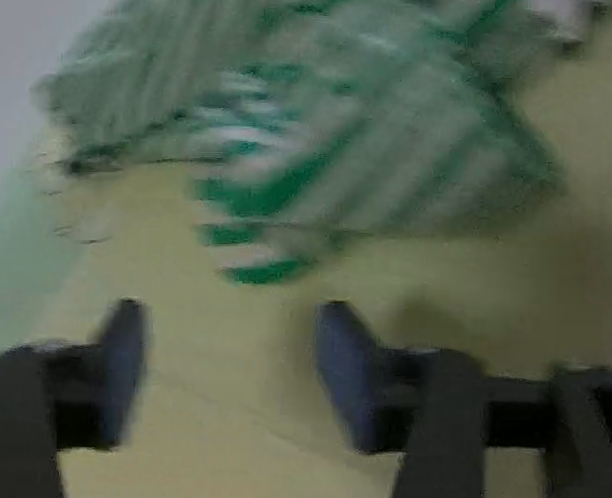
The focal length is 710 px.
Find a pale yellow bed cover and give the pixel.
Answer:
(209, 329)

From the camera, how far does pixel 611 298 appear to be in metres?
0.236

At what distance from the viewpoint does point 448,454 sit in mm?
81

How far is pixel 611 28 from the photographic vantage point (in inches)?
11.96

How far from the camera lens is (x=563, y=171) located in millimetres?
282

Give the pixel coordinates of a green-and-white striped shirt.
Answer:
(358, 45)

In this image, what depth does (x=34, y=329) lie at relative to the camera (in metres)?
0.520

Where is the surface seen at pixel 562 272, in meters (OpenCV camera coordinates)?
(0.097, 0.011, 0.256)

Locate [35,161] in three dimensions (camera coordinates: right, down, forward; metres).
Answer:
(-0.256, -0.080, 0.632)

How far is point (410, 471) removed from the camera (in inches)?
3.03

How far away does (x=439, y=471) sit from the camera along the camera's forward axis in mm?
77

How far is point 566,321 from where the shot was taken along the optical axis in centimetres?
24.4
